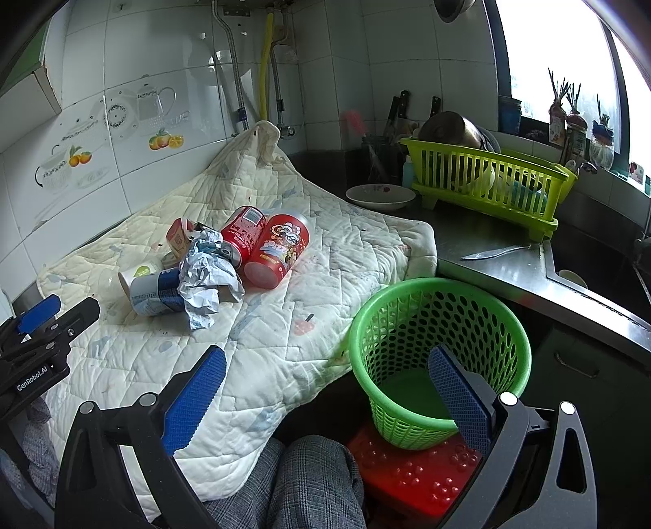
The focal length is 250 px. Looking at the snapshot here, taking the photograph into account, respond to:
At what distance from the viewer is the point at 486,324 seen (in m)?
0.36

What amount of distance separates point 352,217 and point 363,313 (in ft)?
0.87

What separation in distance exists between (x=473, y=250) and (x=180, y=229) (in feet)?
1.81

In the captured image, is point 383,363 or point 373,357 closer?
point 373,357

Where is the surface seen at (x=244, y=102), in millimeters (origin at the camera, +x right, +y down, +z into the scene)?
(-244, -531, 596)

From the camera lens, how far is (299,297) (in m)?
0.35

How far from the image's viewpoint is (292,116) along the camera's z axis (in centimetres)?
74.0

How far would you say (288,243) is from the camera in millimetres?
368

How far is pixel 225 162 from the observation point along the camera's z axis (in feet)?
1.87

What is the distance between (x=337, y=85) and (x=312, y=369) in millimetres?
822

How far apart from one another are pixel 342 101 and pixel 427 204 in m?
0.46

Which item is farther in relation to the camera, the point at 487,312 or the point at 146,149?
the point at 146,149

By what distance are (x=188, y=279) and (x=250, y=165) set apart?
418mm

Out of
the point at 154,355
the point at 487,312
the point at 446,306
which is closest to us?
the point at 154,355

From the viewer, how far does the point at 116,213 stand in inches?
17.93

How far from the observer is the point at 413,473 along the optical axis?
1.121 feet

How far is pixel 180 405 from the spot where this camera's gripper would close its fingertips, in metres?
0.08

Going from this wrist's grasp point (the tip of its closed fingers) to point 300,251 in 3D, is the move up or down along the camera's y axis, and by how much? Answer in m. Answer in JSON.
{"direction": "up", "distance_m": 0.077}

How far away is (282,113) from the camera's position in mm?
686

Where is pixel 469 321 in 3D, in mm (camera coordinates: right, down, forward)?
(264, 80, 397)

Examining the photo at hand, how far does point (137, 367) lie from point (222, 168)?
521 mm

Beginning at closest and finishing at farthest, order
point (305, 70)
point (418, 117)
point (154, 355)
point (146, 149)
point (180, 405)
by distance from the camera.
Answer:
point (180, 405)
point (154, 355)
point (146, 149)
point (305, 70)
point (418, 117)

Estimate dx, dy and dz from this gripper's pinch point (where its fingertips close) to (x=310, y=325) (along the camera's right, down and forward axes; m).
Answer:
(-0.019, 0.024, 0.178)

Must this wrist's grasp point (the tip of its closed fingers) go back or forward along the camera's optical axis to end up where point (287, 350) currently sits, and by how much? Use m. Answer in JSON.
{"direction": "forward", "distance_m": 0.152}

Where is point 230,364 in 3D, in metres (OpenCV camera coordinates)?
(-0.109, 0.100, 0.262)

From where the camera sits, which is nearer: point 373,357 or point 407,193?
point 373,357

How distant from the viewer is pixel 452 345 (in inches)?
17.45
